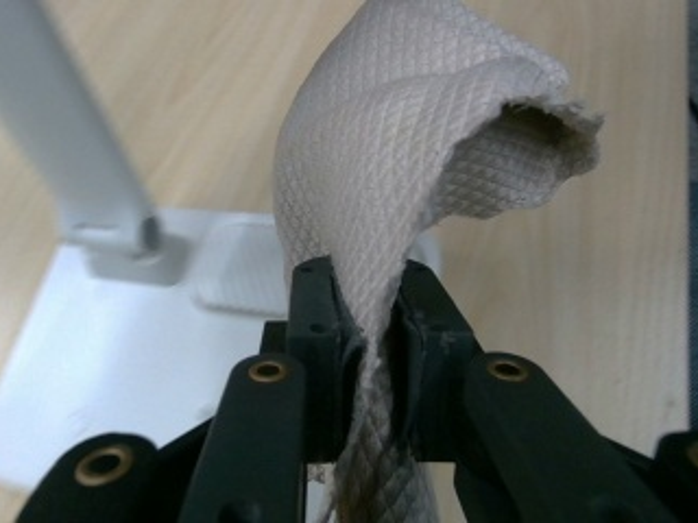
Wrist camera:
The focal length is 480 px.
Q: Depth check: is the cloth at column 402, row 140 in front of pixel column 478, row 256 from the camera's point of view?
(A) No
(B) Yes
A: B
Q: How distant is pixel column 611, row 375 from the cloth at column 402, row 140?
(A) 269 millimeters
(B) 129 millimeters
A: B
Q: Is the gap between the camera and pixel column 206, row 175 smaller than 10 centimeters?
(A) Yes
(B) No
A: B
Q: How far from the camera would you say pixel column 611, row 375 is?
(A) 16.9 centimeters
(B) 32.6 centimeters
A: A
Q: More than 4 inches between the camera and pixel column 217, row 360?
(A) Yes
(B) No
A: A
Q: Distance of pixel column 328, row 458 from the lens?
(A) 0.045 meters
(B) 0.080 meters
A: B
